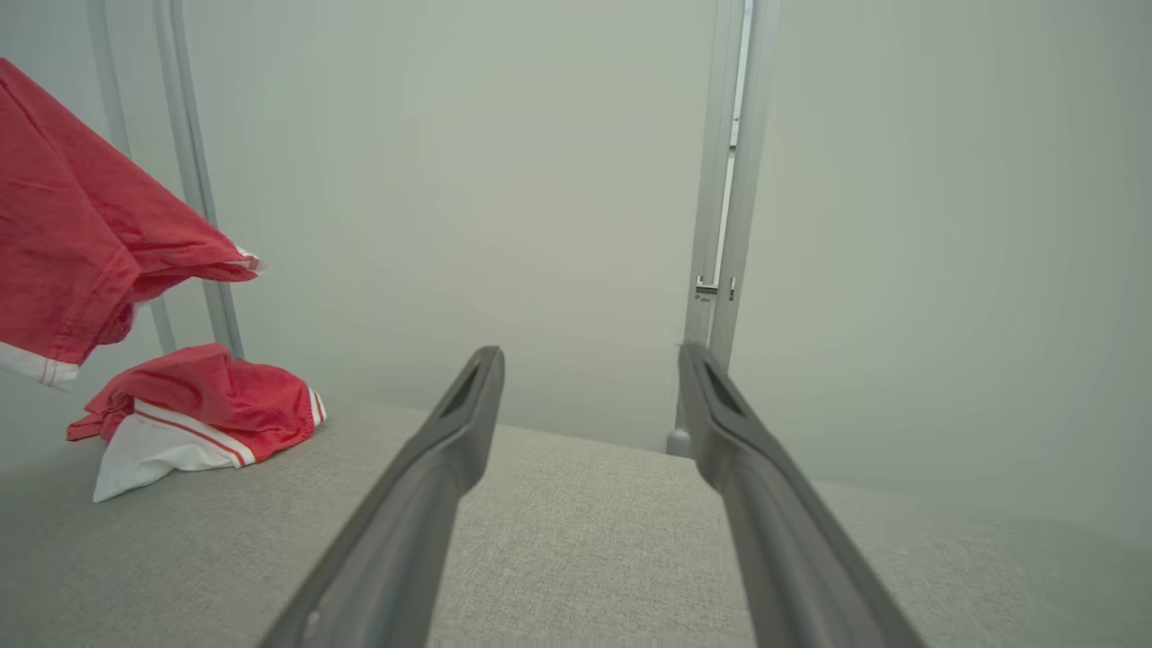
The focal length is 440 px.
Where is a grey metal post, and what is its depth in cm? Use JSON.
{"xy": [169, 66], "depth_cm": 81.6}
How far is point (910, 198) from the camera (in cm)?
57.2
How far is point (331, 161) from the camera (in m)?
0.79
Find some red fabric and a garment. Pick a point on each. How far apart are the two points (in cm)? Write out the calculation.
Red fabric: pixel (238, 394), depth ~ 42.3 cm
Garment: pixel (202, 410), depth ~ 42.3 cm
Offset in the image plane ~ 4.1 cm
Depth offset = 42.3 - 42.3 = 0.0 cm
Total distance = sqrt(offset in the image plane**2 + depth offset**2) = sqrt(4.1**2 + 0.0**2) = 4.1 cm
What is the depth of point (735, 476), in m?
0.08
